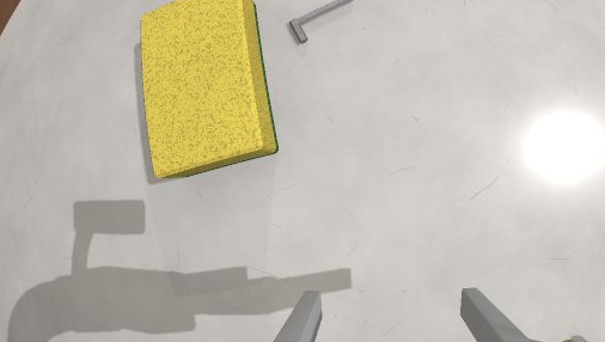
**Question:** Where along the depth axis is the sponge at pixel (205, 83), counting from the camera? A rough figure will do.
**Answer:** approx. 7 inches

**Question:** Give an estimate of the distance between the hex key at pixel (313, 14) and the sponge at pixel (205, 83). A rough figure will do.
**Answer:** approx. 3 inches

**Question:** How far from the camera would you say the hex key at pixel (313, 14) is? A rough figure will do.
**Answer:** approx. 8 inches

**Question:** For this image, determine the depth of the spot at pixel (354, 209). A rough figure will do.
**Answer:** approx. 8 inches

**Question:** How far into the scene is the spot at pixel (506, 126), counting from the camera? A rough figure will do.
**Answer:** approx. 7 inches

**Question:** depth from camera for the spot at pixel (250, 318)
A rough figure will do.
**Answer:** approx. 9 inches

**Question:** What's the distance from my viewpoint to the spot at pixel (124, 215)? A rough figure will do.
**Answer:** approx. 9 inches

